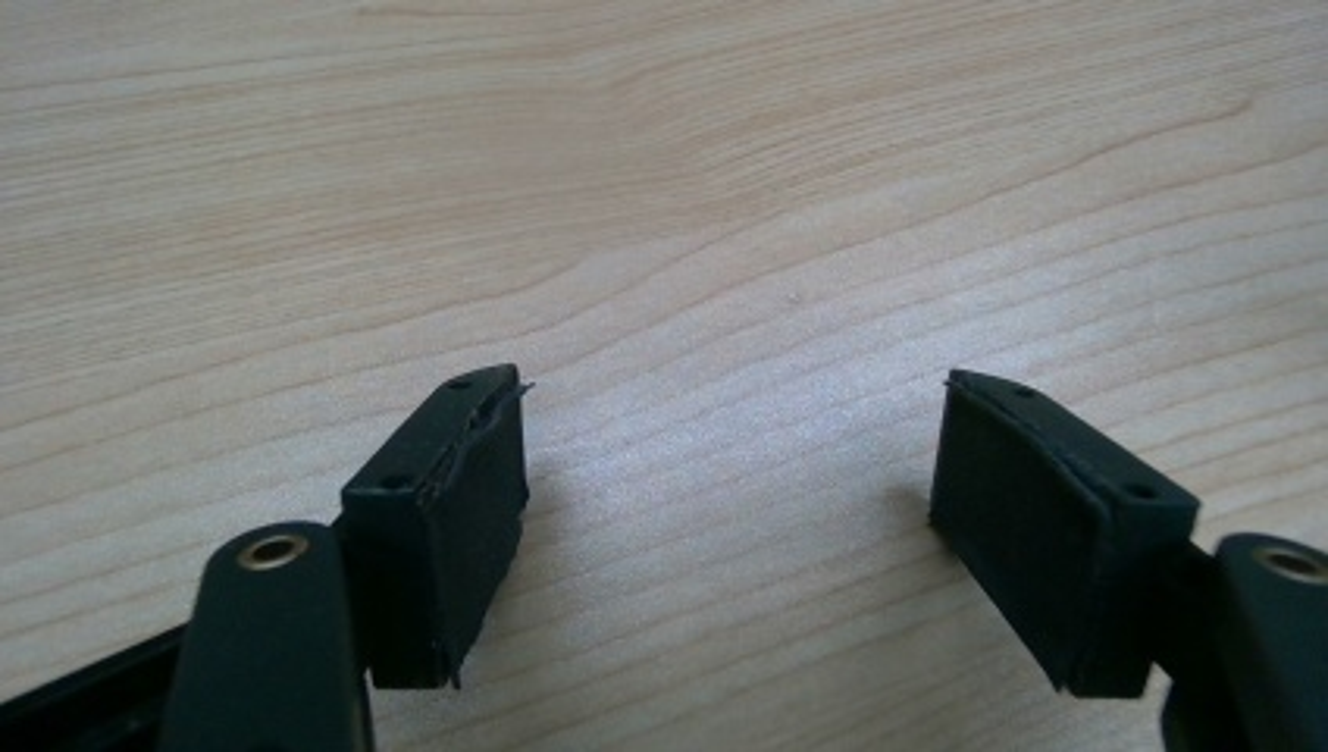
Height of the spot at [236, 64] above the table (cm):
0.0
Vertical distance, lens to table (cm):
10.3
